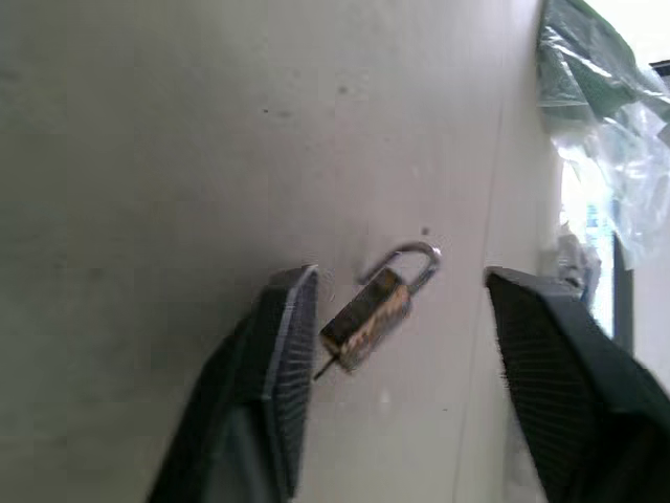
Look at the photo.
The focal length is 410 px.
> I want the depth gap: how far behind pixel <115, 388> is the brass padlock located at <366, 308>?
1.4 inches
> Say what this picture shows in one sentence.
A small, worn padlock lies on a pale flat surface between the two black, ridged fingers of a gripper.
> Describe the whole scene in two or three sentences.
Two dark, ridged gripper fingers reach in from the bottom of the view over a greyish-white surface with a few dark specks. A small padlock with a worn, brownish body and a metal shackle lies between them. Crumpled clear plastic and some other items are partly visible along the right side.
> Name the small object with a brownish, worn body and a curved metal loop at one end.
A padlock
